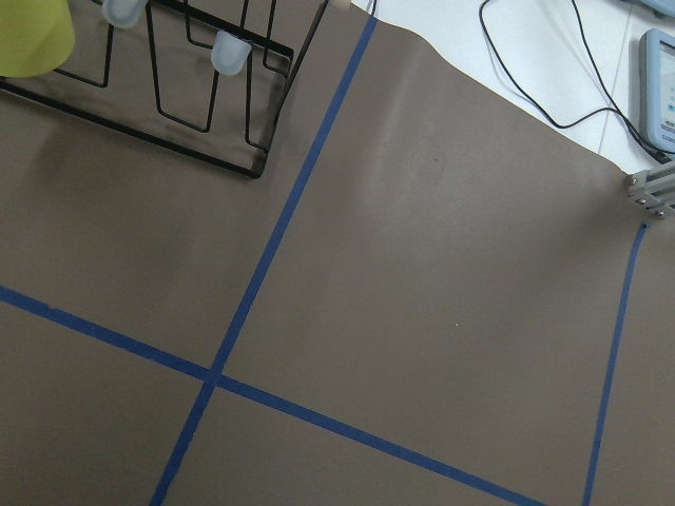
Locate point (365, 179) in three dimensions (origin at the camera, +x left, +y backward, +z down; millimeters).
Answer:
(-28, -482, -74)

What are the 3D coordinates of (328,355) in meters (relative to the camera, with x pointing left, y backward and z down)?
(0.008, -0.439, 0.090)

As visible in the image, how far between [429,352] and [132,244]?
286 mm

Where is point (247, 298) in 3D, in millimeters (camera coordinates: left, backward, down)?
(78, -424, 38)

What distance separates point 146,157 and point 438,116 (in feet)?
0.978

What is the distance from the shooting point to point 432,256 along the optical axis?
1.613 feet

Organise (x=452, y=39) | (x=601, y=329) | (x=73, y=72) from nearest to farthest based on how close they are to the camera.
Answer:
(x=73, y=72), (x=601, y=329), (x=452, y=39)

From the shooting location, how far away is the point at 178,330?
15.81 inches

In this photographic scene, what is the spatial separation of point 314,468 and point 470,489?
0.513 ft

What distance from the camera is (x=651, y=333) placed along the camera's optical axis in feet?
1.864

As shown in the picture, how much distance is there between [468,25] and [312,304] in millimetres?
494

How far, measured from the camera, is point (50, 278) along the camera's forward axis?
0.378m

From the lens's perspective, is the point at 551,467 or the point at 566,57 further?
the point at 566,57

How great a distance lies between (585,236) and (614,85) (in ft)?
1.182

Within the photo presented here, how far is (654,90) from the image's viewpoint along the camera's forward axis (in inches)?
30.56

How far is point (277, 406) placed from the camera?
0.417 metres

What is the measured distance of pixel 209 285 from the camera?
416mm

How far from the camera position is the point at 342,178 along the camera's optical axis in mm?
474

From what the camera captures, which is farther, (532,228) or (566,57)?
(566,57)

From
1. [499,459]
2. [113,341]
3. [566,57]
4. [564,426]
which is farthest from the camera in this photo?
[566,57]

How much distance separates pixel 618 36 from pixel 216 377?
82.4 centimetres

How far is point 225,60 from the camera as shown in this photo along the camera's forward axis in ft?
0.963

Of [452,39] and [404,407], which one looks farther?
[452,39]
